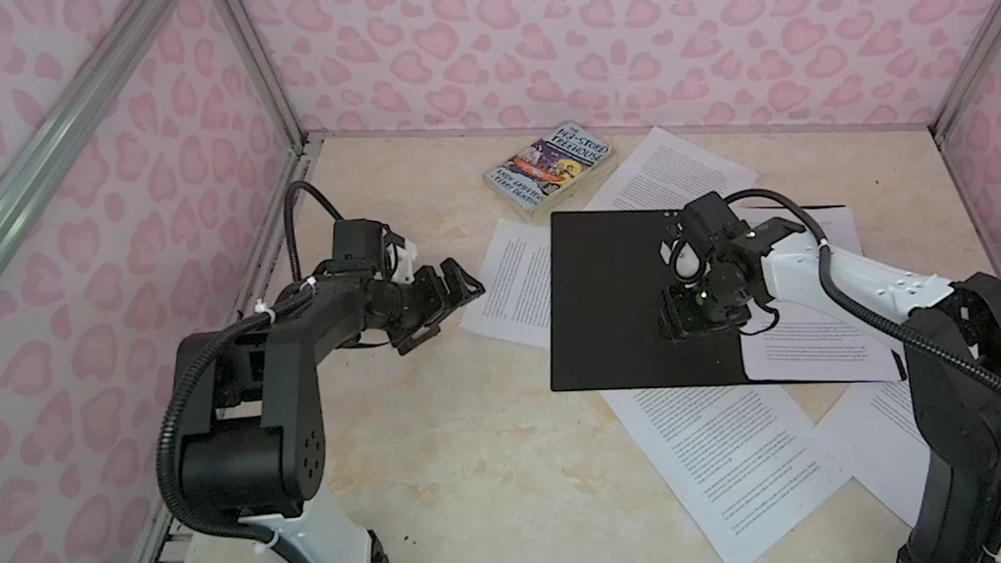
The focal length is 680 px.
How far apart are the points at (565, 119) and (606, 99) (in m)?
0.085
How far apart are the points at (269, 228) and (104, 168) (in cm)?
37.1
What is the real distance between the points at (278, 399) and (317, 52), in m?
0.787
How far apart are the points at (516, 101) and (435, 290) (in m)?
0.467
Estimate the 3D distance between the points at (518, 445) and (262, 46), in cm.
75.3
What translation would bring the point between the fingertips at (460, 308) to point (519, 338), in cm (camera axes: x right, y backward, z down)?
8.2, -1.5, 4.5
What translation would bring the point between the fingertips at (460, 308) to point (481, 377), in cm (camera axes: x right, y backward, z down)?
3.4, 2.1, 9.3
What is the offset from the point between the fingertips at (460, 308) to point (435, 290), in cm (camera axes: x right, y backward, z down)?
-1.2, 10.2, -4.1
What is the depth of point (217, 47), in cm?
103.2
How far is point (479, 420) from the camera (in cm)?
89.8
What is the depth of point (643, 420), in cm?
89.4
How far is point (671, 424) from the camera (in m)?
0.890
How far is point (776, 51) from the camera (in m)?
1.147
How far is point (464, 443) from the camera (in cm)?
88.2
